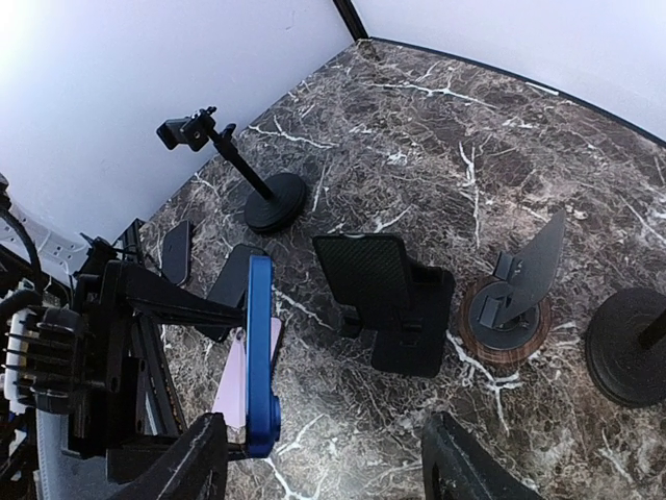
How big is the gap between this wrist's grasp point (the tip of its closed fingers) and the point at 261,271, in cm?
6.2

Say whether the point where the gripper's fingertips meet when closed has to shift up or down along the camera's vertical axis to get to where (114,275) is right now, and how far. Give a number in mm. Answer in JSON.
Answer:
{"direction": "up", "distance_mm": 39}

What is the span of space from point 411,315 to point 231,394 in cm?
23.7

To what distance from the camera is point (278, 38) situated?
0.72m

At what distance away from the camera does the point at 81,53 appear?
52.4 centimetres

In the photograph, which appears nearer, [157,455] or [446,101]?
[157,455]

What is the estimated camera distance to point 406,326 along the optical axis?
0.27 meters

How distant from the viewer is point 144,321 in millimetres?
572

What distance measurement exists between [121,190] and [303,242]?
0.52 meters

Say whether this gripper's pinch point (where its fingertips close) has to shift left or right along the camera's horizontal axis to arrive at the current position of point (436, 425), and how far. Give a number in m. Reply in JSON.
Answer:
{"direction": "right", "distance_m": 0.031}

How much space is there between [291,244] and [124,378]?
13.26 inches

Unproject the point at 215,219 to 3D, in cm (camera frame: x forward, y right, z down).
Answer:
(62.0, -19.2, -5.7)

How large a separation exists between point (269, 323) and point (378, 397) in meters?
0.26

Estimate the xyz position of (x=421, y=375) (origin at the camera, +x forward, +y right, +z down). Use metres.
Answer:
(0.319, 0.094, 0.119)

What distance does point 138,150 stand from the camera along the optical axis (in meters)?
0.70

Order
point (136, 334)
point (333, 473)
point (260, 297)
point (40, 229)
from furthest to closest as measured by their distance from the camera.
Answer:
point (136, 334) > point (40, 229) > point (333, 473) > point (260, 297)

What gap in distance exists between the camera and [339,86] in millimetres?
668

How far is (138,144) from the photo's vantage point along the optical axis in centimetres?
69.5

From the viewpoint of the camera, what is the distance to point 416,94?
1.796 ft

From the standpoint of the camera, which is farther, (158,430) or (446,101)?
(446,101)

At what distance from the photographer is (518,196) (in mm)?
371

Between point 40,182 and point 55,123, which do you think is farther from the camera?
point 40,182

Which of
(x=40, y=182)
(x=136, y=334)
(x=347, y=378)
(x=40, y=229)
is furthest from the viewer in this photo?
(x=40, y=182)

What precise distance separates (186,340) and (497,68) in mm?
680

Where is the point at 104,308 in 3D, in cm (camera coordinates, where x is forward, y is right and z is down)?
(16.2, -11.5, 3.0)

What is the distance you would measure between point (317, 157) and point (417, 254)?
263mm

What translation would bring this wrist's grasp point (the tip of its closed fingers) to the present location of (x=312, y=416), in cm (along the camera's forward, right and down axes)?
(26.0, -1.2, 12.4)
